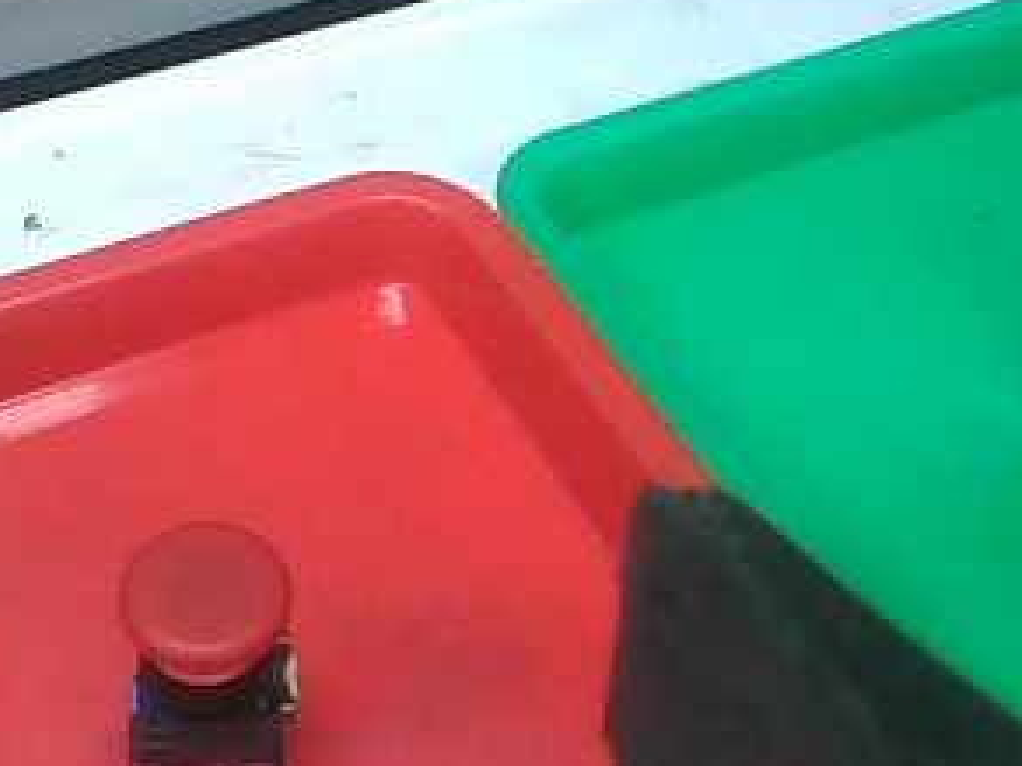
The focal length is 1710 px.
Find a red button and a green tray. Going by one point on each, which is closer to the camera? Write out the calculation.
Red button: at (204, 589), depth ≈ 37.7 cm
Green tray: at (841, 257), depth ≈ 57.2 cm
Compare the depths: 37.7 < 57.2
Closer: red button
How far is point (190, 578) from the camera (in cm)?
37.9
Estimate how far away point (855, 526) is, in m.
0.489
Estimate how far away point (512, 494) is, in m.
0.494
